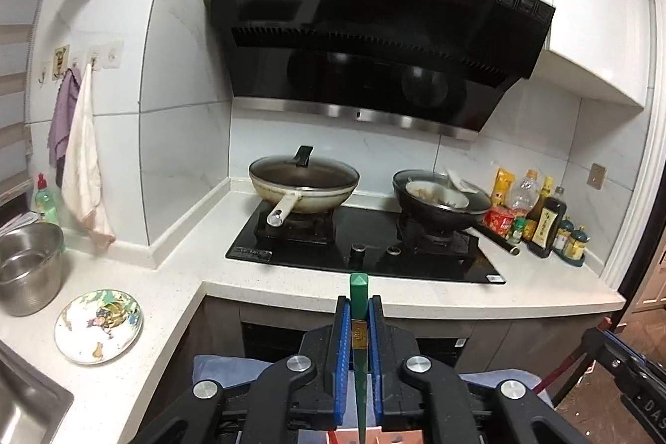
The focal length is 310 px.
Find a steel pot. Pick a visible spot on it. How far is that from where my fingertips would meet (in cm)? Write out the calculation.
Where the fingertips would meet: at (358, 304), depth ≈ 13.1 cm
Steel pot: at (301, 183), depth ≈ 77.9 cm
Forward = object depth - fingertip depth = 77.9 - 13.1 = 64.8 cm
Right of the fingertips ≈ -14.8 cm
Down from the fingertips ≈ -14.2 cm
Total distance = sqrt(forward^2 + right^2 + down^2) = sqrt(64.8^2 + (-14.8)^2 + (-14.2)^2) = 68.0 cm
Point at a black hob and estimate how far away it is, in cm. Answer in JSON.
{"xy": [351, 248], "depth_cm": 78.3}
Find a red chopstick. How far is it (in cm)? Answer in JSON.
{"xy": [332, 436], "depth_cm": 27.5}
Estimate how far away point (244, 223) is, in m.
0.90
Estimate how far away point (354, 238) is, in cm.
90.9
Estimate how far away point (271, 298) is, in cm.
63.6
